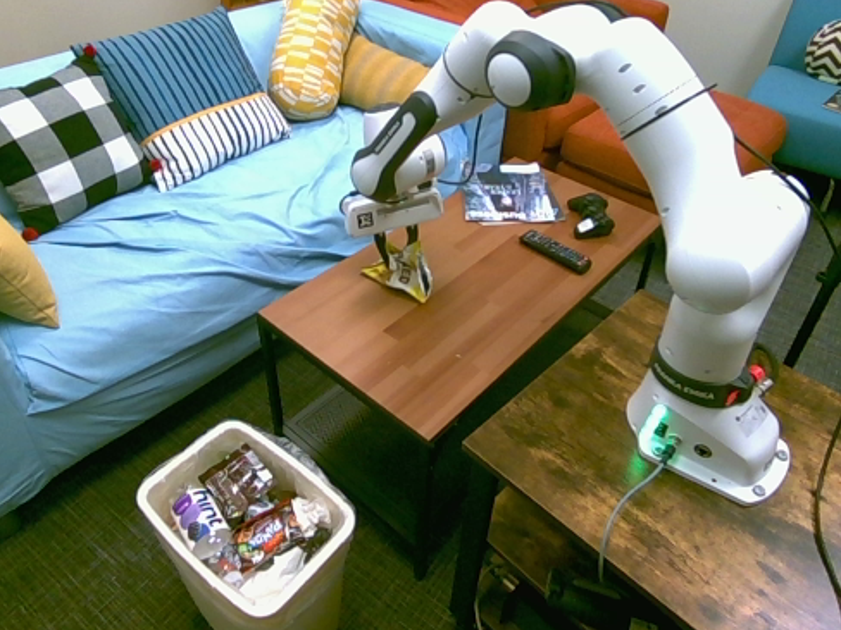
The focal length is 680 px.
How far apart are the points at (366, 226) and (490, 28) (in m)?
0.527
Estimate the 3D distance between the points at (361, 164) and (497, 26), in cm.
34.7
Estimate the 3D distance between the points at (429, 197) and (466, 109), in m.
0.352
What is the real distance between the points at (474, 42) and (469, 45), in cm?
1.1
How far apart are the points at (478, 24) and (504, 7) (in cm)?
4.1
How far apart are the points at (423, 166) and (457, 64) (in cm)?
23.8
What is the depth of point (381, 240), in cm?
137.5
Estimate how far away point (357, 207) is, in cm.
131.7
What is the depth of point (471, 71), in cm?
97.2
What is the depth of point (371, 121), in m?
1.232
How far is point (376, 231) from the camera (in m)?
1.355
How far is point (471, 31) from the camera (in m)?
0.955
